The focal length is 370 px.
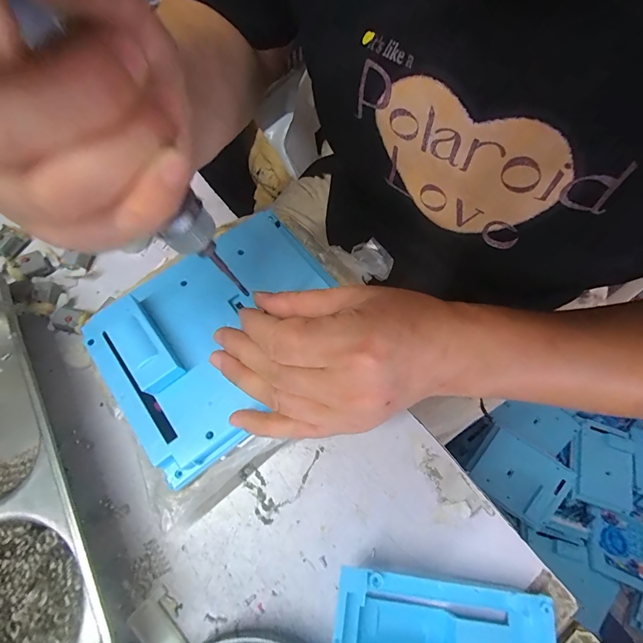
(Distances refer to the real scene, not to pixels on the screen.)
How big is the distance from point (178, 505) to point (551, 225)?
268 mm

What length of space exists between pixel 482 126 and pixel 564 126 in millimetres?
34

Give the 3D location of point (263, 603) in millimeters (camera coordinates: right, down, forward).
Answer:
(-37, 180, 234)

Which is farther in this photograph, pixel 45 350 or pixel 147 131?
pixel 45 350

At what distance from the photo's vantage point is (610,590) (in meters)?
0.719

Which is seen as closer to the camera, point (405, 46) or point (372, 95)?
point (405, 46)

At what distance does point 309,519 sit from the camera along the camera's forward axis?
25.1cm

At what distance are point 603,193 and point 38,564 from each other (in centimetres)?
35.3

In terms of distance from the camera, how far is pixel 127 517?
0.825 ft

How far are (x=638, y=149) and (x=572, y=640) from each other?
269mm

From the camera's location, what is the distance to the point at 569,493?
2.301ft

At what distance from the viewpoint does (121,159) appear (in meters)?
0.106

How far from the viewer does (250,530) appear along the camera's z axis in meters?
0.249

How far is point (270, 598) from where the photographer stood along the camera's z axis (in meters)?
0.235

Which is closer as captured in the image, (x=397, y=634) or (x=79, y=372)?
(x=397, y=634)

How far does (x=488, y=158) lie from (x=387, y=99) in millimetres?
60

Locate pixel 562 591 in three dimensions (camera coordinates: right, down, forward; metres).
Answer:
(0.155, 0.173, 0.236)

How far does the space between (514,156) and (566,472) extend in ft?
2.351

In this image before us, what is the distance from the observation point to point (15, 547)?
21.4 cm

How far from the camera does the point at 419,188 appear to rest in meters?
0.228

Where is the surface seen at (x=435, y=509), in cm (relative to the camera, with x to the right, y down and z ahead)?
(7.9, 12.9, 25.3)

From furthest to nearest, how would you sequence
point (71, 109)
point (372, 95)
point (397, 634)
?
point (397, 634)
point (372, 95)
point (71, 109)

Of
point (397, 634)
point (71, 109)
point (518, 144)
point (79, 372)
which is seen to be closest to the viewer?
point (71, 109)
